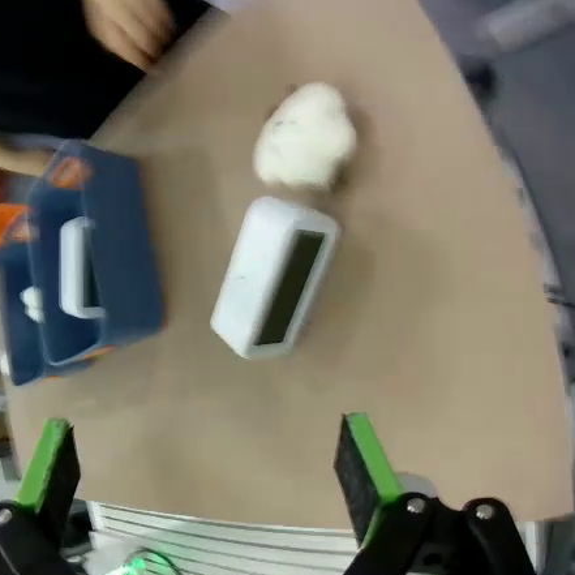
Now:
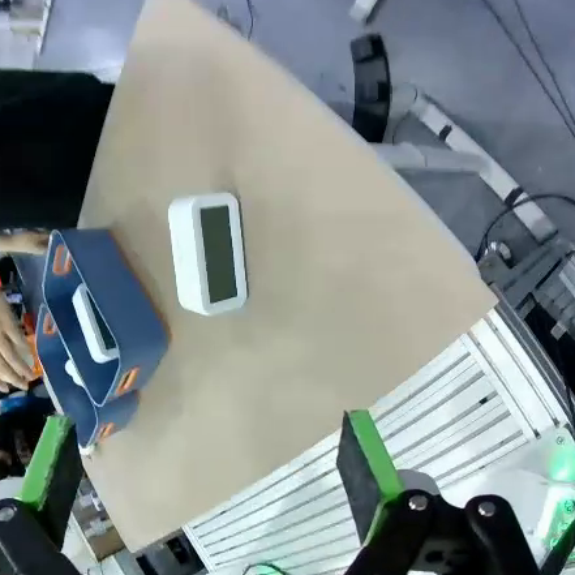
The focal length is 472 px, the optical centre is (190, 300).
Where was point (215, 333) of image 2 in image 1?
[228, 355]
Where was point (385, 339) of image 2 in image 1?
[439, 483]
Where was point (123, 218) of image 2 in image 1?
[163, 157]
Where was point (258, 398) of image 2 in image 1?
[249, 449]
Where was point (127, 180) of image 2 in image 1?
[187, 119]
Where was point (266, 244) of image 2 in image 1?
[350, 303]
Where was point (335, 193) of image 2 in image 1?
[475, 303]
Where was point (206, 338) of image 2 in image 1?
[213, 353]
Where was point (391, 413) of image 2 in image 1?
hidden
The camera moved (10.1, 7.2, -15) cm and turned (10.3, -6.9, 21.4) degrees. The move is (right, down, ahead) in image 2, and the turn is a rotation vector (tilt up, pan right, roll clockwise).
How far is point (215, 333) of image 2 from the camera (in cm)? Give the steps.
In image 1: (228, 355)
Lens distortion: small
Without the rotation = (228, 355) rotated by (-10.3, 6.9, -21.4) degrees = (322, 414)
Disparity in x = 322 − 215 = 107 px
Pixels from centre = 322 − 190 = 132 px
Depth = (focal length × move right − pixels from centre × move ahead) ÷ disparity = (472 × 10.1 − 132 × (-15)) ÷ 107 = (4767.2 − (-1980)) ÷ 107 = 6747.2 ÷ 107 = 63.1 cm
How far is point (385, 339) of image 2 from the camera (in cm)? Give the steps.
In image 1: (439, 483)
Lens distortion: too large to triangulate
Estimated depth ≈ 42.0 cm
